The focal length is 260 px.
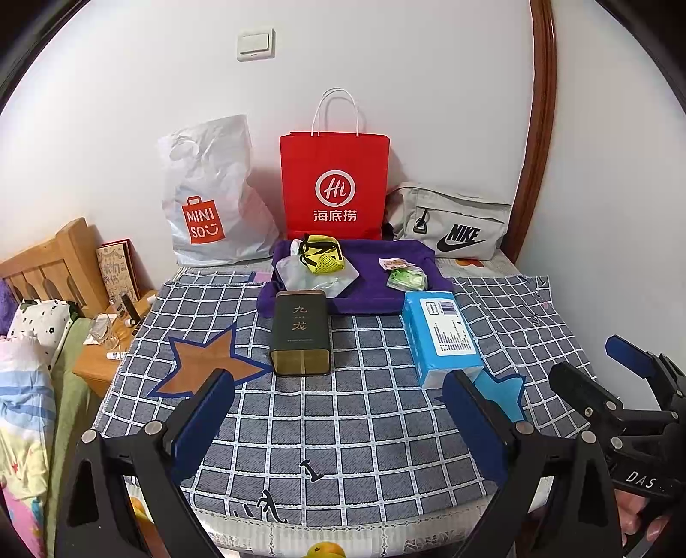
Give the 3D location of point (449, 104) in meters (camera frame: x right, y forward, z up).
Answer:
(0.287, 0.502, 0.503)

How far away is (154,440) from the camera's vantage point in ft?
0.189

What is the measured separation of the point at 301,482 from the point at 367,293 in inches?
13.87

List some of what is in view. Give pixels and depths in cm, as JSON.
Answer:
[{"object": "tin", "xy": [301, 332], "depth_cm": 34.4}]

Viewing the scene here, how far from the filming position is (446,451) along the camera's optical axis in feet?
0.906

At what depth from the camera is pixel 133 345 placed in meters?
0.357

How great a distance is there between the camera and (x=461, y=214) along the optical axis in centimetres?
57.0

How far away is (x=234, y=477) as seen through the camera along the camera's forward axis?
0.238 m

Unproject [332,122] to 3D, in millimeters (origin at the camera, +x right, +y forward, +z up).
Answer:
(-15, 532, 421)

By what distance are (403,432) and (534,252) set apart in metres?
0.734

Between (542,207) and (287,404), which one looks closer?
(287,404)

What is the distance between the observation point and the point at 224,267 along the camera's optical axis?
0.555 m

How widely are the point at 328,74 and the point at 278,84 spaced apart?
12.0 centimetres

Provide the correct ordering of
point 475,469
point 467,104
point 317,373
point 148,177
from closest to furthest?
point 475,469
point 317,373
point 467,104
point 148,177

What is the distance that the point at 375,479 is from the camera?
25.3cm

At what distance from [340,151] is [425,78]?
0.326m

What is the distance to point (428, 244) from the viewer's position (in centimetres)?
60.5

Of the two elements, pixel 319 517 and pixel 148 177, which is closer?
pixel 319 517
